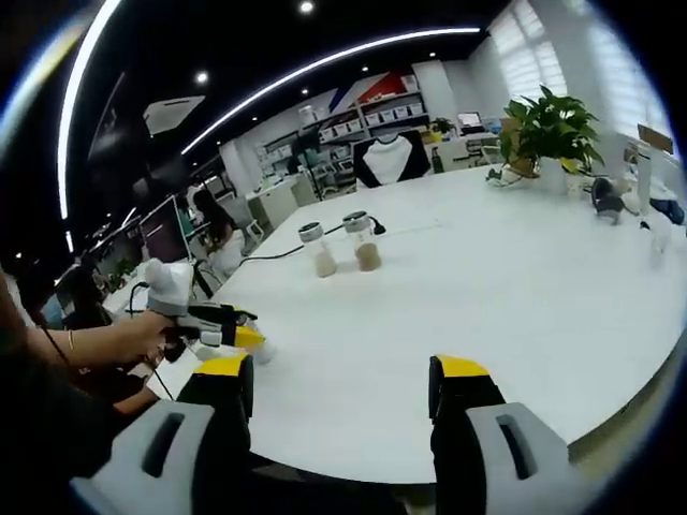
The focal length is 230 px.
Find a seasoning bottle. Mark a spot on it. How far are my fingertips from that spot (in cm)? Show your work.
Where the fingertips would meet: pixel (359, 348), depth ≈ 12.8 cm
Seasoning bottle: pixel (356, 224), depth ≈ 45.1 cm
Forward = object depth - fingertip depth = 45.1 - 12.8 = 32.3 cm
Right of the fingertips ≈ 2.1 cm
Down from the fingertips ≈ -12.0 cm
Straight-line distance = √(forward² + right² + down²) = √(32.3² + 2.1² + (-12.0)²) = 34.5 cm
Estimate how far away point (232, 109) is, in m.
3.492
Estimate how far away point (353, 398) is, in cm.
24.7
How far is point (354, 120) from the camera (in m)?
4.323
